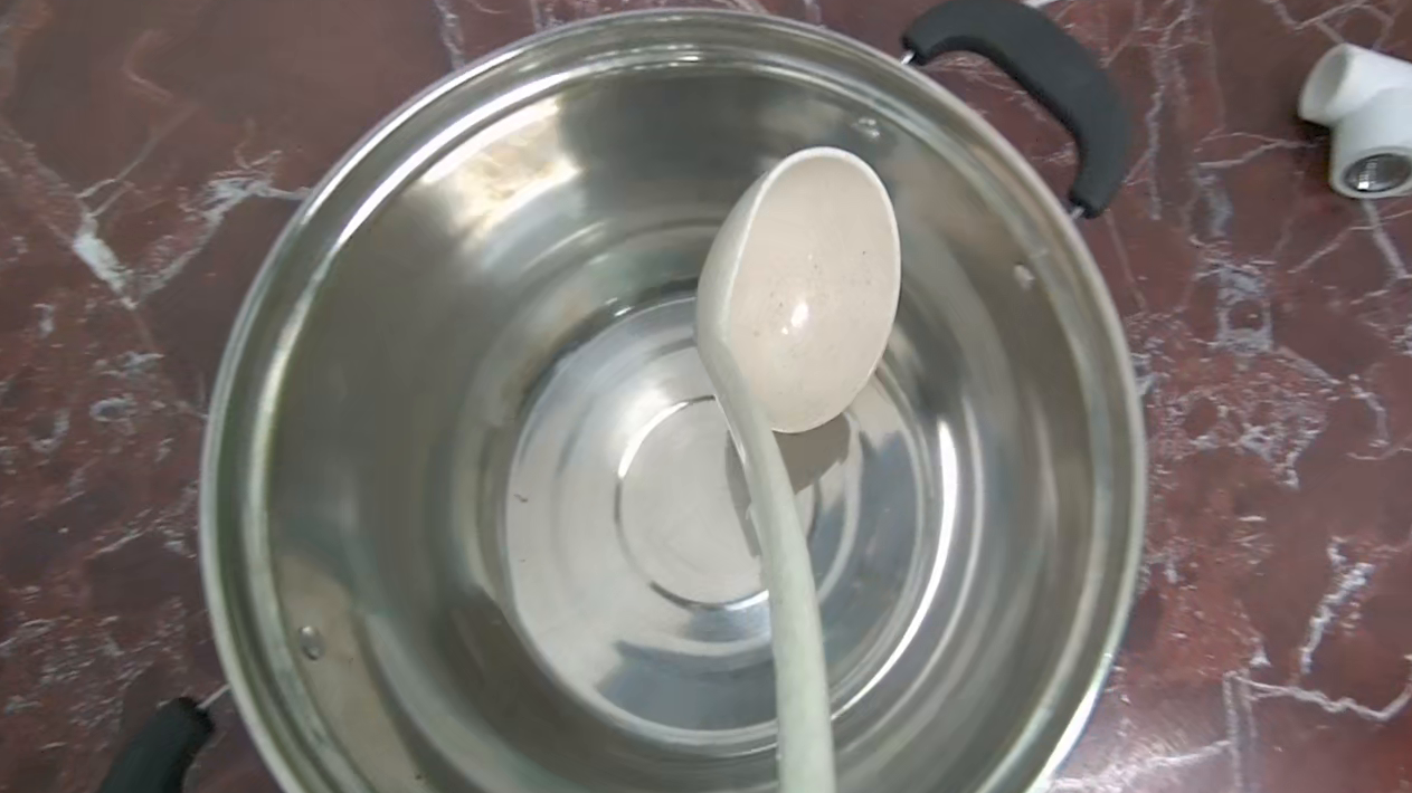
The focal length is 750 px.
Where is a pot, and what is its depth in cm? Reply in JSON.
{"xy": [487, 604], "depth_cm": 27.7}
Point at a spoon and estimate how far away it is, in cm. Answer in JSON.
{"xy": [801, 274], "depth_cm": 25.3}
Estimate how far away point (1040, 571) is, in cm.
24.9
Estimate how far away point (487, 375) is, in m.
0.281
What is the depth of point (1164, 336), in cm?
35.8
